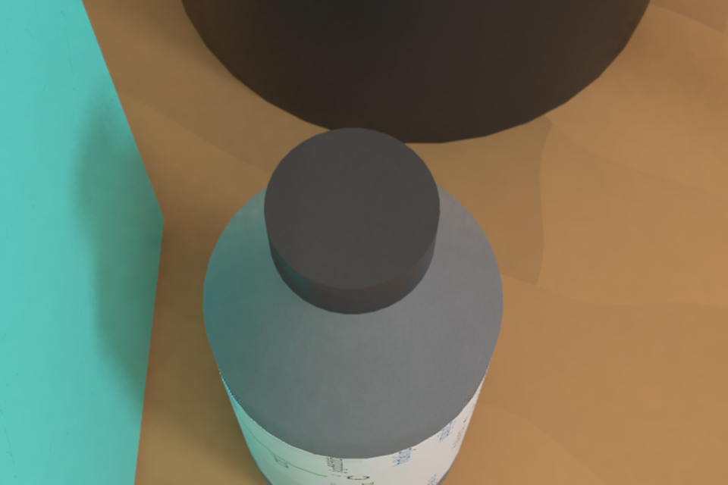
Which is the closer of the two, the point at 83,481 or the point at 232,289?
the point at 232,289

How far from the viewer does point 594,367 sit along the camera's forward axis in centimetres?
34.2

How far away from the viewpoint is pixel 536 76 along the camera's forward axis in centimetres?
34.4

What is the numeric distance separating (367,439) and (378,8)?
119mm

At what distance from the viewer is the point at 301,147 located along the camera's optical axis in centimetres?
20.6

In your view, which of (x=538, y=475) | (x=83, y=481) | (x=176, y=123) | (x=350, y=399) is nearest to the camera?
(x=350, y=399)

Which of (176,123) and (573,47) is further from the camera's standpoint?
(176,123)

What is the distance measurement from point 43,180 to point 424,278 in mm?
75

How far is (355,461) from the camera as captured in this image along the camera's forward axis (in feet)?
0.810

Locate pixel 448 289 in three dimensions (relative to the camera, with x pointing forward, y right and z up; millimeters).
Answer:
(223, 16, -9)

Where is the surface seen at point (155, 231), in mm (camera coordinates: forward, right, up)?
(345, -60, 3)

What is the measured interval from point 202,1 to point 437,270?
0.163 m

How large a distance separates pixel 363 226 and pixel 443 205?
1.59 inches

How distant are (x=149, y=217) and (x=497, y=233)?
0.340 feet

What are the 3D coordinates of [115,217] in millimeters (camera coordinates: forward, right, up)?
(291, -61, 6)

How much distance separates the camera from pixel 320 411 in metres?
0.227

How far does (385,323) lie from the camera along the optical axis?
21.5 cm

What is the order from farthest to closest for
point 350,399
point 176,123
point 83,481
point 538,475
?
point 176,123 > point 538,475 > point 83,481 > point 350,399

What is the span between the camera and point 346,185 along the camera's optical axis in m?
0.203

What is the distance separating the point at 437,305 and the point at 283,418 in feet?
0.126

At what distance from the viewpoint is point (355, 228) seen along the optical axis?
200mm

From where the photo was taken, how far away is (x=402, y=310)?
0.705 feet

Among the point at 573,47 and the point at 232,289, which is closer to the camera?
the point at 232,289
